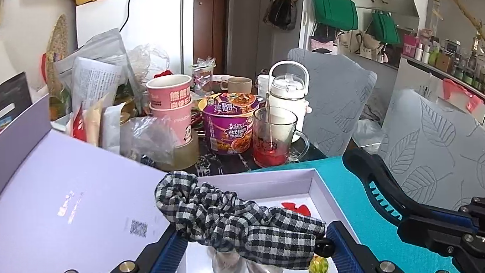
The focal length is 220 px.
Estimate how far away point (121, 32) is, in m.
0.623
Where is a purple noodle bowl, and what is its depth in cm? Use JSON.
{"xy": [229, 121], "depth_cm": 43.0}
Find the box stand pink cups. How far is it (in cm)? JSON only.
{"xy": [170, 104], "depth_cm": 35.6}
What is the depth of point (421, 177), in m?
0.428
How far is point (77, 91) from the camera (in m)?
0.342
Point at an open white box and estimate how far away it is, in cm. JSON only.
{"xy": [313, 177], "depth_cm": 36.0}
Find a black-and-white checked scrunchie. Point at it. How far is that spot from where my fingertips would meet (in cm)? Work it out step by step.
Where the fingertips would meet: pixel (254, 219), depth ~ 13.1 cm
Black-and-white checked scrunchie: pixel (235, 218), depth ~ 10.0 cm
Forward = object depth - fingertip depth = 10.0 - 13.1 = -3.1 cm
Right of the fingertips ~ -0.9 cm
Down from the fingertips ~ -0.9 cm
Distance = sqrt(forward**2 + right**2 + down**2) = sqrt((-3.1)**2 + (-0.9)**2 + (-0.9)**2) = 3.4 cm
